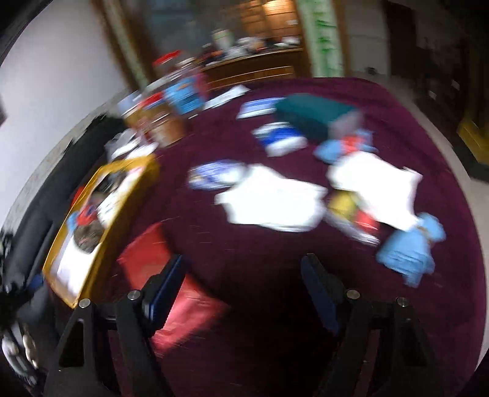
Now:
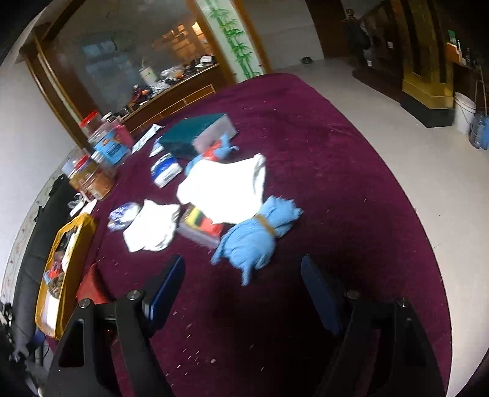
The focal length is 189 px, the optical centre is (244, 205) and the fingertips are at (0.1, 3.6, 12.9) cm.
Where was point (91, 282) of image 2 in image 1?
[156, 246]
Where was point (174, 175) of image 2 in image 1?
[296, 148]
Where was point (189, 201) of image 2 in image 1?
[356, 189]
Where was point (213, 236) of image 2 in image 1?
[371, 232]
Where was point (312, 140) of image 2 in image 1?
[427, 169]
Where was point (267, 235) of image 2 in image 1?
[429, 249]
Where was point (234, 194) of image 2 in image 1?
[395, 200]
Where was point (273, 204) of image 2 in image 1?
[432, 223]
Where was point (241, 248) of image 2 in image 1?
[420, 255]
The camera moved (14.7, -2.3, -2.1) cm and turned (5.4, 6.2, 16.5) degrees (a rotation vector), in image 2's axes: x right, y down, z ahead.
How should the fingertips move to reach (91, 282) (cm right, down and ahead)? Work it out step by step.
In image 1: (156, 246)
Lens distortion: too large to triangulate
Depth ≈ 20.2 cm
Right of the camera ≈ -23.7 cm
Down from the camera ≈ 12.1 cm
From the fingertips = (right, down, depth) - fingertips = (-23.7, 12.1, 20.2) - (0.1, 3.6, 12.9) = (-23.8, 8.5, 7.3) cm
Between the fingers? no
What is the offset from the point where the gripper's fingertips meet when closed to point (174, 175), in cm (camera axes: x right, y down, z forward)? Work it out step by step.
In image 1: (296, 148)
Lens distortion: too large to triangulate
Depth ≈ 31.7 cm
Right of the camera ≈ -12.5 cm
Down from the camera ≈ -5.3 cm
From the fingertips = (right, down, depth) - fingertips = (-12.5, -5.3, 31.7) - (0.1, 3.6, 12.9) = (-12.6, -8.9, 18.8) cm
Between the fingers? no
